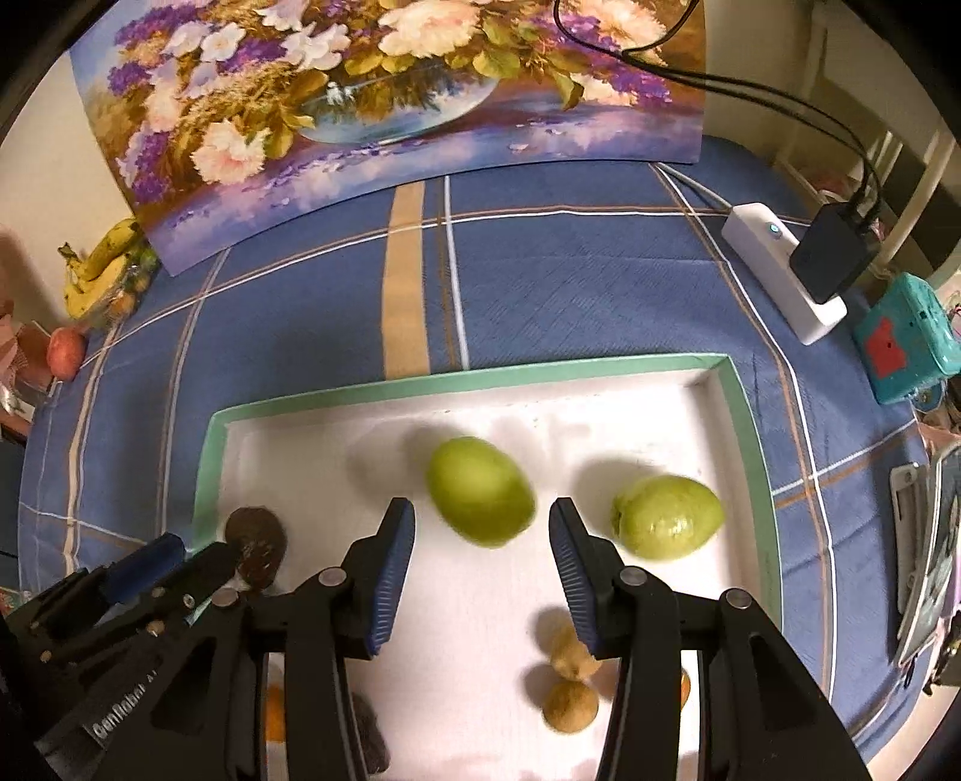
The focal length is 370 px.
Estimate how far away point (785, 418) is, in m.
0.16
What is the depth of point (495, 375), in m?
0.17
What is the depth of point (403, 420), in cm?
18.9
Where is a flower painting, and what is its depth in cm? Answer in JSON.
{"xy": [348, 118], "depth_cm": 21.5}
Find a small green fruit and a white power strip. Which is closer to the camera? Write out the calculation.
Small green fruit: pixel (478, 489), depth ≈ 13.2 cm
White power strip: pixel (758, 237), depth ≈ 18.5 cm
Depths: 13.2 < 18.5
Closer to the camera: small green fruit
